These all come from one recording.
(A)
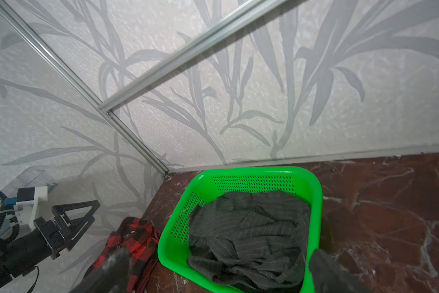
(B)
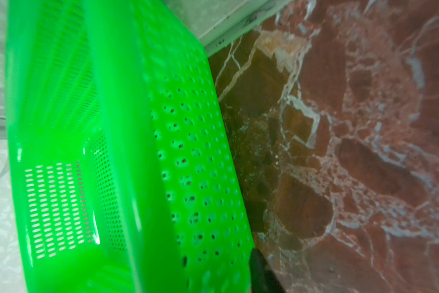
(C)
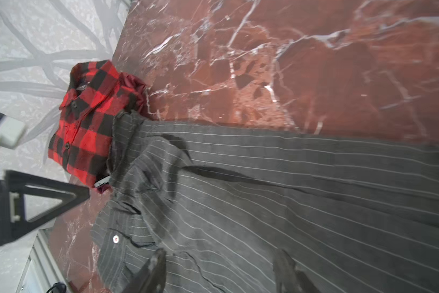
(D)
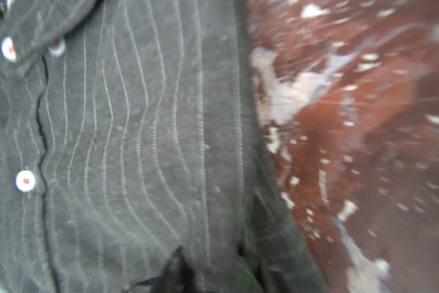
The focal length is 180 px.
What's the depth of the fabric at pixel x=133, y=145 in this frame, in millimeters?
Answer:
about 101 mm
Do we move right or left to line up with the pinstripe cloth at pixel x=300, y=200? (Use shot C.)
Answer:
right
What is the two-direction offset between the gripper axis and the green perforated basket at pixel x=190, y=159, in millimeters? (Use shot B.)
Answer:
left 12 mm / up 47 mm
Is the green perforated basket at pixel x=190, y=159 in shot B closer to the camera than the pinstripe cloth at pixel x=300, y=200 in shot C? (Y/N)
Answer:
Y
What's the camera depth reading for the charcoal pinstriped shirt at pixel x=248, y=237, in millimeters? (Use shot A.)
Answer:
about 404 mm
